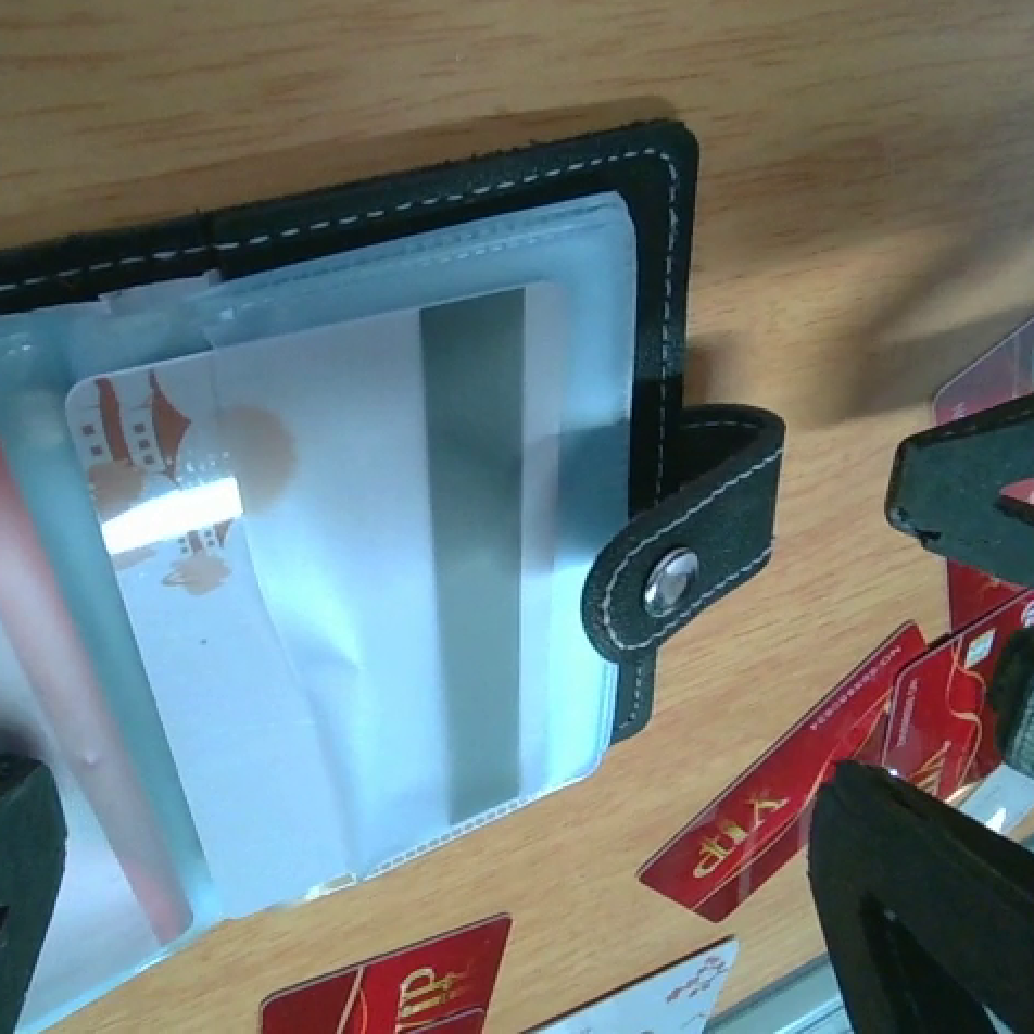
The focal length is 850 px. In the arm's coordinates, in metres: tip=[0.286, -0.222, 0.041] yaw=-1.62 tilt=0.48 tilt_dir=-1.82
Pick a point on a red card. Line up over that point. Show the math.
Red card: pixel (433, 980)
Spot straight below the gripper: (367, 695)
Offset right in the picture ≈ 0.015 m
Offset up in the picture ≈ -0.098 m
Picture right, in the arm's axes = (cos(yaw), sin(yaw)) = (cos(-1.62), sin(-1.62)) = (-0.049, -0.999)
Picture up, in the arm's axes = (-sin(yaw), cos(yaw)) = (0.999, -0.049)
Move = offset right × picture right + offset up × picture up = 0.015 × (-0.049, -0.999) + (-0.098) × (0.999, -0.049) = (-0.099, -0.010) m
Target = tip + move = (0.286, -0.222) + (-0.099, -0.010) = (0.187, -0.232) m
Length of the move = √((-0.099)² + (-0.010)²) = 0.100 m
Lined up to begin with (within 0.02 m)? 0.100 ≥ 0.02, so no
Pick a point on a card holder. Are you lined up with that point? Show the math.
Card holder: pixel (77, 394)
Spot straight below the gripper: (367, 695)
Offset right in the picture ≈ -0.026 m
Offset up in the picture ≈ 0.047 m
Picture right, in the arm's axes = (cos(yaw), sin(yaw)) = (cos(-1.62), sin(-1.62)) = (-0.049, -0.999)
Picture up, in the arm's axes = (-sin(yaw), cos(yaw)) = (0.999, -0.049)
Move = offset right × picture right + offset up × picture up = -0.026 × (-0.049, -0.999) + 0.047 × (0.999, -0.049) = (0.048, 0.024) m
Target = tip + move = (0.286, -0.222) + (0.048, 0.024) = (0.334, -0.198) m
Length of the move = √(0.048² + 0.024²) = 0.054 m
Lined up (within 0.02 m)? 0.054 ≥ 0.02, so no
